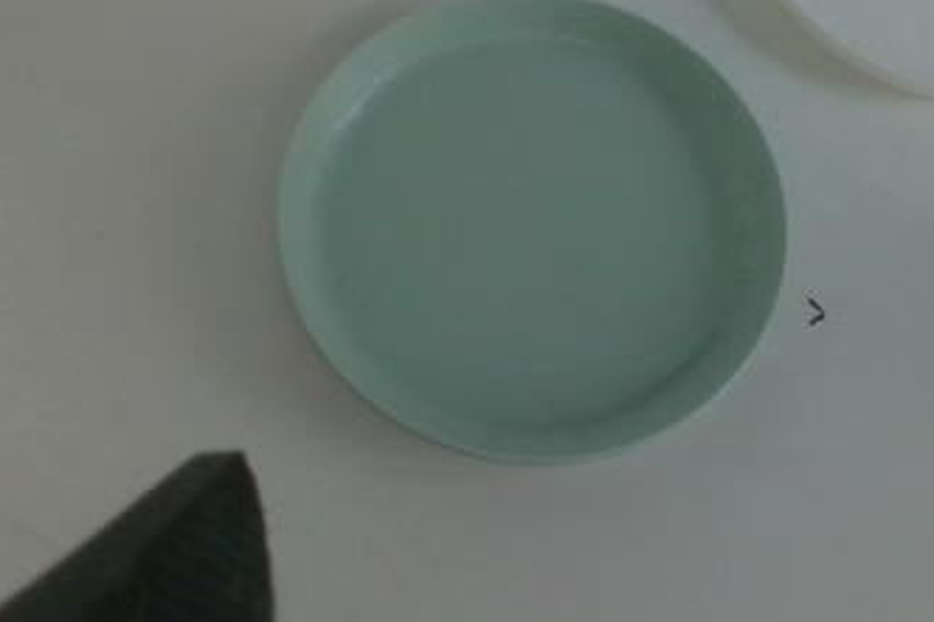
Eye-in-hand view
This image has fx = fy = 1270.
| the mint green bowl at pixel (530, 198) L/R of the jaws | left |
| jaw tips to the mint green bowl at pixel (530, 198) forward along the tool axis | 36.7 cm |
